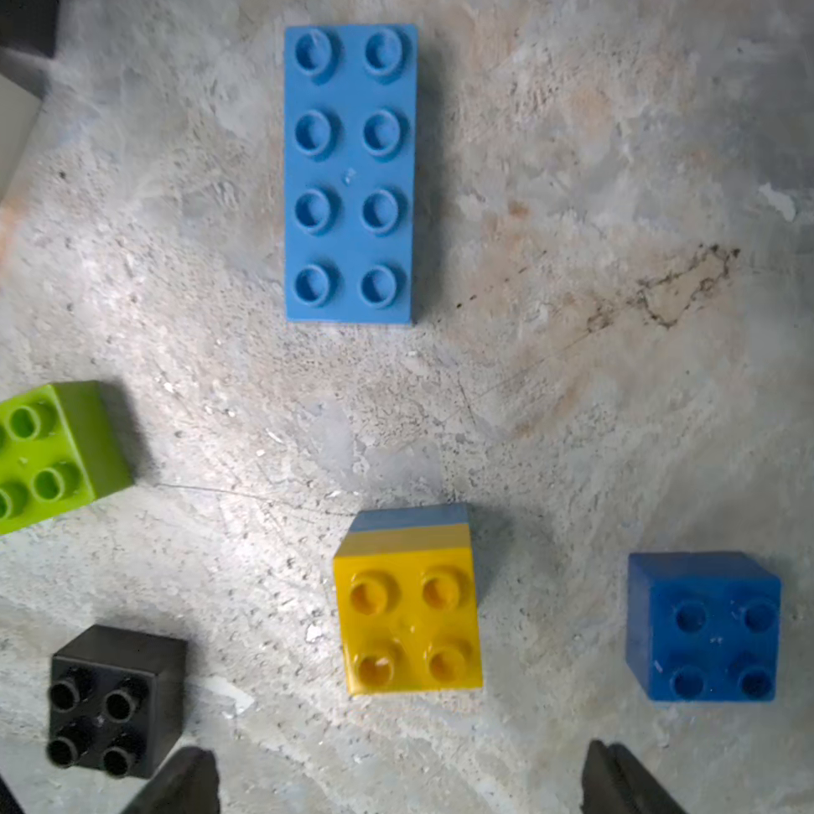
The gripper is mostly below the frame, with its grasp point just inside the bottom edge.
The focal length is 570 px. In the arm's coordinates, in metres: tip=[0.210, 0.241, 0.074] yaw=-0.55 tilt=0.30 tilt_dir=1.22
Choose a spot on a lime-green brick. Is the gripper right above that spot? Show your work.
Lime-green brick: at (36, 446)
Going straight down, the gripper lands at: (403, 652)
Offset right in the image: about -0.099 m
Offset up in the image: about 0.041 m
Image right, in the arm's axes = (cos(yaw), sin(yaw)) = (cos(-0.55), sin(-0.55)) = (0.853, -0.523)
Image up, in the arm's axes = (-sin(yaw), cos(yaw)) = (0.523, 0.853)
Move = offset right * image right + offset up * image up = -0.099 * (0.853, -0.523) + 0.041 * (0.523, 0.853) = (-0.063, 0.087) m
Goal = tip + move = (0.210, 0.241) + (-0.063, 0.087) = (0.147, 0.328) m
Length of the move = sqrt((-0.063)^2 + 0.087^2) = 0.107 m
Lined up (within 0.02 m)? 0.107 >= 0.02, so no
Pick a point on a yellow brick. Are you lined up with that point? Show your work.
Yellow brick: at (405, 572)
Going straight down, the gripper lands at: (403, 652)
Offset right in the image: about 0.001 m
Offset up in the image: about 0.018 m
Image right, in the arm's axes = (cos(yaw), sin(yaw)) = (cos(-0.55), sin(-0.55)) = (0.853, -0.523)
Image up, in the arm's axes = (-sin(yaw), cos(yaw)) = (0.523, 0.853)
Move = offset right * image right + offset up * image up = 0.001 * (0.853, -0.523) + 0.018 * (0.523, 0.853) = (0.010, 0.015) m
Goal = tip + move = (0.210, 0.241) + (0.010, 0.015) = (0.220, 0.256) m
Length of the move = sqrt(0.010^2 + 0.015^2) = 0.018 m
Lined up (within 0.02 m)? 0.018 < 0.02, so yes
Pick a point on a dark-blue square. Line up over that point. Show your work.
Dark-blue square: at (702, 599)
Going straight down, the gripper lands at: (403, 652)
Offset right in the image: about 0.074 m
Offset up in the image: about 0.008 m
Image right, in the arm's axes = (cos(yaw), sin(yaw)) = (cos(-0.55), sin(-0.55)) = (0.853, -0.523)
Image up, in the arm's axes = (-sin(yaw), cos(yaw)) = (0.523, 0.853)
Move = offset right * image right + offset up * image up = 0.074 * (0.853, -0.523) + 0.008 * (0.523, 0.853) = (0.067, -0.032) m
Goal = tip + move = (0.210, 0.241) + (0.067, -0.032) = (0.277, 0.209) m
Length of the move = sqrt(0.067^2 + (-0.032)^2) = 0.074 m
Lined up before the move (within 0.02 m)? 0.074 >= 0.02, so no
